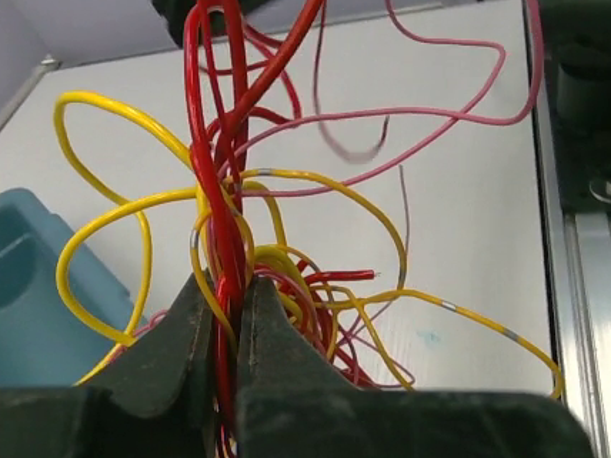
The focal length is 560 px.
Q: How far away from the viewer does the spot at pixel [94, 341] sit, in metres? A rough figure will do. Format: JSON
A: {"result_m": 0.46}
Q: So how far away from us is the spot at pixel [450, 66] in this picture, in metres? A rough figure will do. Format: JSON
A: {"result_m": 0.61}
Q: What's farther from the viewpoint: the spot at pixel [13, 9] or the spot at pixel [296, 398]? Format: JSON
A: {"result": "spot at pixel [13, 9]"}
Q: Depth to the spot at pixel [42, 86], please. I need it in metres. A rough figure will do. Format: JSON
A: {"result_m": 0.83}
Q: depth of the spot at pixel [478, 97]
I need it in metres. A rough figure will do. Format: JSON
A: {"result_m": 0.55}
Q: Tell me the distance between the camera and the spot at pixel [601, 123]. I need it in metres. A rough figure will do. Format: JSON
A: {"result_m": 0.46}
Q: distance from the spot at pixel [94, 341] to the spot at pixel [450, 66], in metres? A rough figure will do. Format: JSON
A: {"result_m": 0.45}
